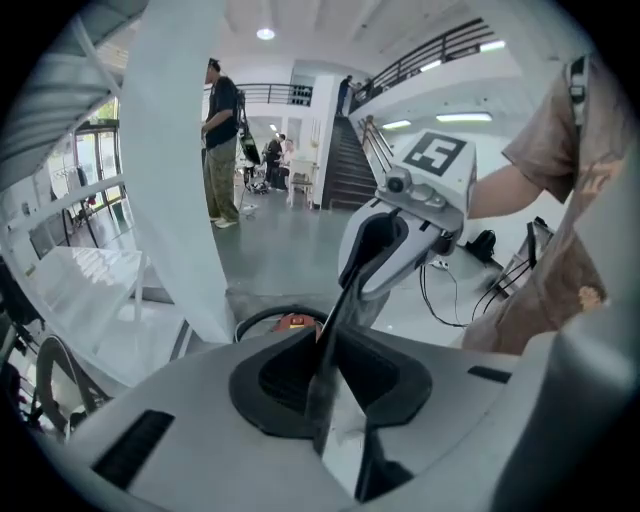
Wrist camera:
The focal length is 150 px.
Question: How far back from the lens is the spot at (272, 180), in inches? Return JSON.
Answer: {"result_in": 132.1}

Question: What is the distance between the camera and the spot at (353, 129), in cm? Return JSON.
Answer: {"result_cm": 410.3}

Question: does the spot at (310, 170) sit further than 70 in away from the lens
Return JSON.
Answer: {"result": true}

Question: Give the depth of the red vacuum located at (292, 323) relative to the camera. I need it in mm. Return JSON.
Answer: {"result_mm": 592}

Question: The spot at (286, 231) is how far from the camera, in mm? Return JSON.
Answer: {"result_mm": 1604}

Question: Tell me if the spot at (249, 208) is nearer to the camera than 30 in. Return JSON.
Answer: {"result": false}

